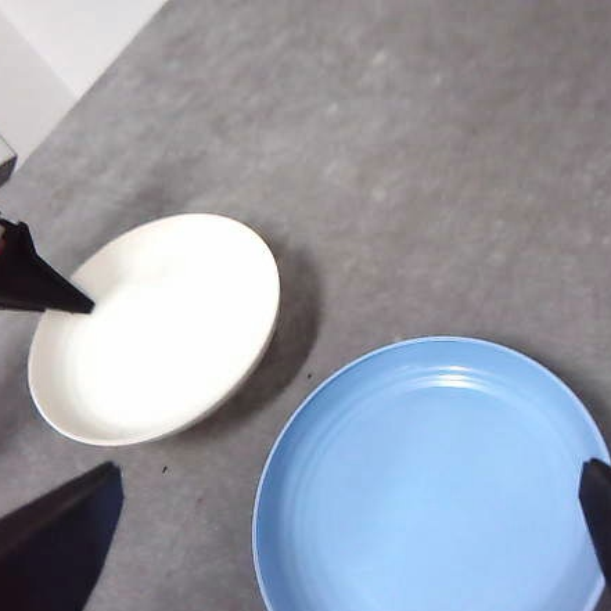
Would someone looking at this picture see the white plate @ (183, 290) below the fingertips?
no
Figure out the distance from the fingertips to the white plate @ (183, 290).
roughly 41.2 cm
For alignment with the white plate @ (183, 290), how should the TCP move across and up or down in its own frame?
13.6 cm to the left and 8.1 cm down
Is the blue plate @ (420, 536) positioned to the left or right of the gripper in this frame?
right
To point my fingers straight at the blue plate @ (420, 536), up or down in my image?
down
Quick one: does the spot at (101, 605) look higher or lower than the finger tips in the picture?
lower
